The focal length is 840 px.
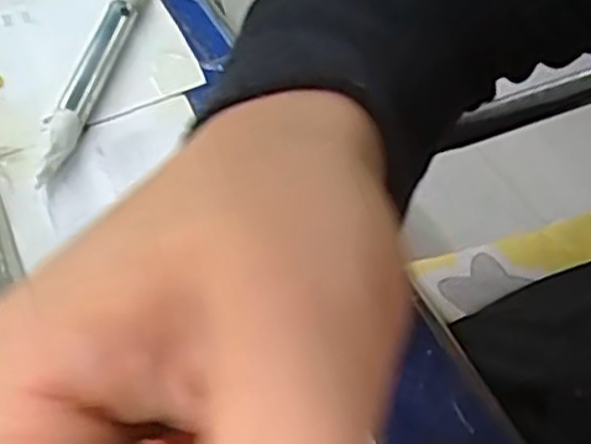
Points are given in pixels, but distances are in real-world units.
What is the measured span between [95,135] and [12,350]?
285 mm

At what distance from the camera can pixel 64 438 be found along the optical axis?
0.382 ft

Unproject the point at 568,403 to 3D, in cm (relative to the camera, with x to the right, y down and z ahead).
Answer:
(14.5, 9.7, 44.8)

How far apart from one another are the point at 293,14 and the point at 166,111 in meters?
0.164

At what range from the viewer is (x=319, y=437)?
10.4 cm

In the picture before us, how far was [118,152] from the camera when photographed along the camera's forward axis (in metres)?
0.393

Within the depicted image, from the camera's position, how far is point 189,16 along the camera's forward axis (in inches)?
17.68

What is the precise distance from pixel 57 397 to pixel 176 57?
326mm

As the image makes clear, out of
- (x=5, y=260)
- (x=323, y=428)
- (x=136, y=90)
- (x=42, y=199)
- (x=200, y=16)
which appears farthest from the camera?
(x=200, y=16)

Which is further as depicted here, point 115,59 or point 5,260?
point 115,59

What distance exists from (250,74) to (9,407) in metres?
0.157

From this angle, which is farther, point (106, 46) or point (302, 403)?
point (106, 46)

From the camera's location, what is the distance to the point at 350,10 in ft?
0.852

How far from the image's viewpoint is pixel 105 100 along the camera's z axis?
1.317 feet

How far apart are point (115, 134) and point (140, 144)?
0.012 metres

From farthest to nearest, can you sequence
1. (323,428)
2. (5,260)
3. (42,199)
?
(42,199), (5,260), (323,428)

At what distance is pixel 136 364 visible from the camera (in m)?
0.121

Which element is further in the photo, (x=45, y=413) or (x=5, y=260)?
(x=5, y=260)

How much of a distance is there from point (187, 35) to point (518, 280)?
0.339m

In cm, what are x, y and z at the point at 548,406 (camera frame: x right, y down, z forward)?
(13.8, 10.0, 45.7)

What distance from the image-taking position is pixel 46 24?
449mm

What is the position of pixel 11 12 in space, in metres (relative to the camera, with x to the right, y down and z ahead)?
(-0.150, -0.111, 0.447)

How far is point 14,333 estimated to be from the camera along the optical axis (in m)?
0.122
